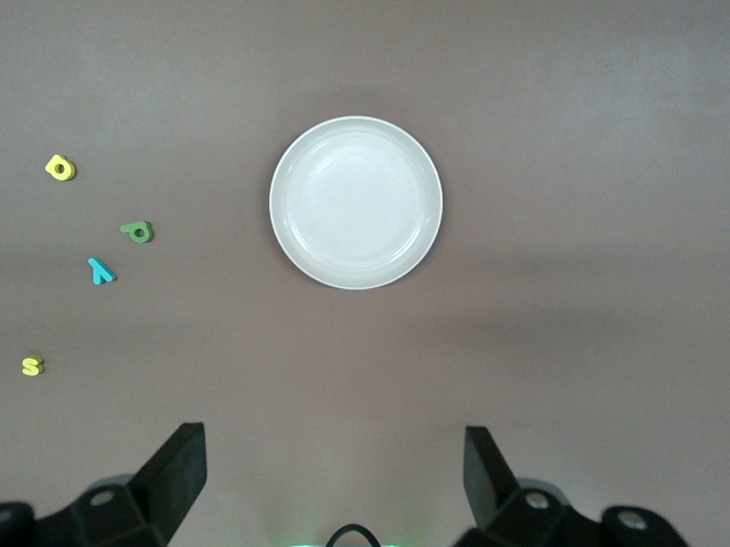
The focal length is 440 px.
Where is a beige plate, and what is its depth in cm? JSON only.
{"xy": [356, 204], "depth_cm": 52.5}
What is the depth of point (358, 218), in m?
0.530
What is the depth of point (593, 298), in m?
0.567
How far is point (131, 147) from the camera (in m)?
0.504
